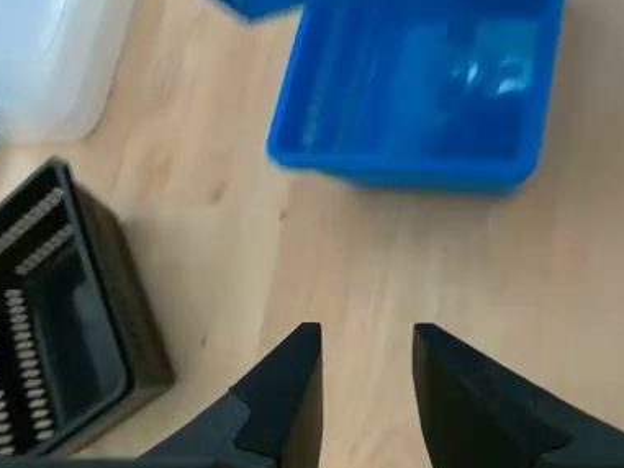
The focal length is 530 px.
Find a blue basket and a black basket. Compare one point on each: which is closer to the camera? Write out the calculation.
Blue basket: pixel (411, 108), depth: about 28.5 cm
Black basket: pixel (63, 365), depth: about 33.8 cm
Depths: 28.5 < 33.8
Answer: blue basket
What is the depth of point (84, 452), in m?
0.316
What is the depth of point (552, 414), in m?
0.066
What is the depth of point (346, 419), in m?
0.257
